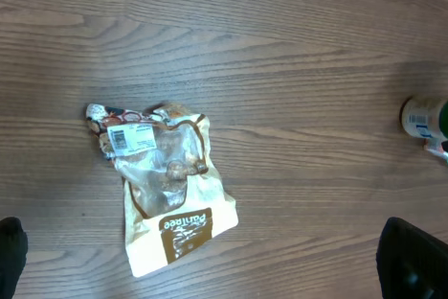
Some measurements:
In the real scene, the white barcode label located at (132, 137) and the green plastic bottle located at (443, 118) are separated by 16.8 inches, point to point.
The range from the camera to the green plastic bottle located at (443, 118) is 16.9 inches.
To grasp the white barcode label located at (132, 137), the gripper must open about 1.8 inches.
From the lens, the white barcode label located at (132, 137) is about 13.7 inches away.
